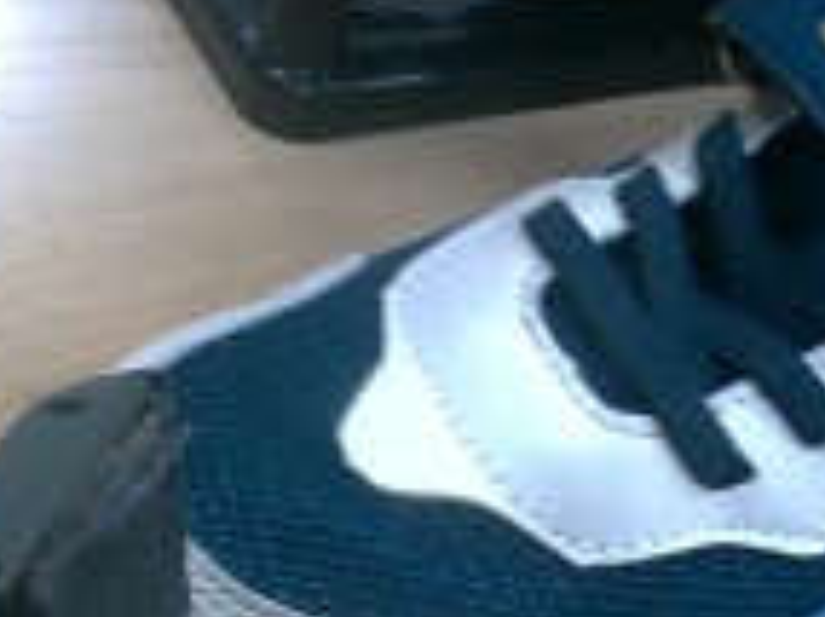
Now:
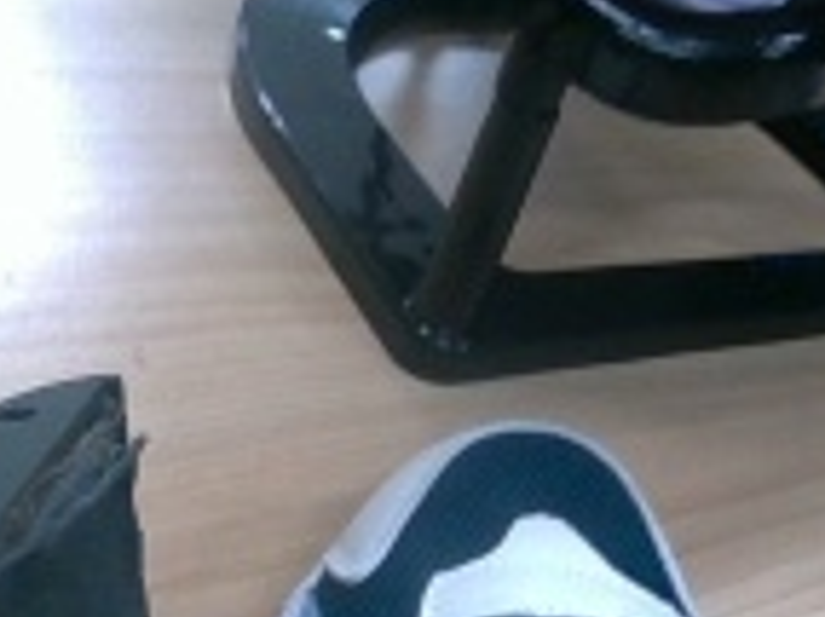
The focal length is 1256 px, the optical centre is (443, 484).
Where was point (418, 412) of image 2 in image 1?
[268, 179]
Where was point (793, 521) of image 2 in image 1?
hidden
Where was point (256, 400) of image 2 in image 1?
[46, 174]
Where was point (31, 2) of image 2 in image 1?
out of view
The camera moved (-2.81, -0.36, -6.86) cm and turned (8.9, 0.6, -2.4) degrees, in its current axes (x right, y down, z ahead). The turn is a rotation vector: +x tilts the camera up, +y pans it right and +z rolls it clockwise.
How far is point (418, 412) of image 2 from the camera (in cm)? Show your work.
Same point in image 1: (268, 179)
Lens distortion: small
Corrected for the turn = (268, 179) rotated by (-8.9, -0.6, 2.4) degrees = (268, 372)
Disparity in x = 268 - 418 = -150 px
Pixels from centre = 268 - 443 = -175 px
Depth = (focal length * move right - pixels from centre * move ahead) / disparity = (1256 * (-2.81) - (-175) * (-6.86)) / (-150) = (-3529.36 - 1200.5) / (-150) = -4729.86 / (-150) = 31.5 cm
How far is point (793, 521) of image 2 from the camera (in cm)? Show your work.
Same point in image 1: hidden, so can't triangulate
Estimated depth ~ 33.2 cm
